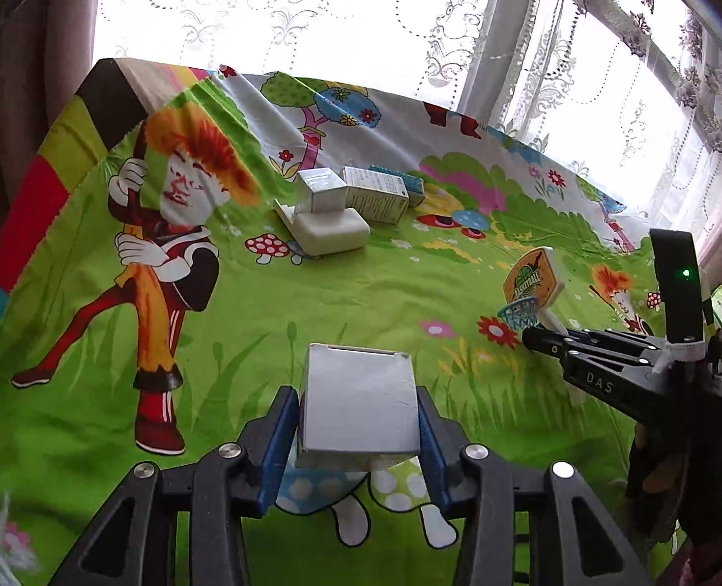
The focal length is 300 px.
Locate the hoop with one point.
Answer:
[534,281]

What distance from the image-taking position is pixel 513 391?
184mm

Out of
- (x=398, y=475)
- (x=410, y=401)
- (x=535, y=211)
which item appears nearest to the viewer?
(x=410, y=401)

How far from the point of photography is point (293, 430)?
0.096m

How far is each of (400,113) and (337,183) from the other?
0.237 metres

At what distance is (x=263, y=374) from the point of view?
15.6 cm

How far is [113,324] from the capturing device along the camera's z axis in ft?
0.386

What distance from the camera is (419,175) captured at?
388 mm

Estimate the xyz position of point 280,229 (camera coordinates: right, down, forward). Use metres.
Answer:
(-0.073, -0.059, 0.267)

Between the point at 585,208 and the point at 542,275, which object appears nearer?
the point at 542,275

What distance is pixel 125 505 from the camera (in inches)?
1.68

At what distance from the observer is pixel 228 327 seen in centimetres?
17.4

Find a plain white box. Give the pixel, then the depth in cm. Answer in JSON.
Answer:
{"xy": [359, 406], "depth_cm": 9.5}

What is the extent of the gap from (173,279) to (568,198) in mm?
615

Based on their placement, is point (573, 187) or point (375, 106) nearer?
point (375, 106)

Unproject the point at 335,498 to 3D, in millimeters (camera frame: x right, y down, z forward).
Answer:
(-11, 90, 111)

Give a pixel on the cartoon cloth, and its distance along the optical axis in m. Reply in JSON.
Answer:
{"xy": [239, 318], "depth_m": 0.182}

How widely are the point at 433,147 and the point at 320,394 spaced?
42.1 centimetres

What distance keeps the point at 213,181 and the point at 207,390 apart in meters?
0.170

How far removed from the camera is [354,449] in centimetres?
8.5
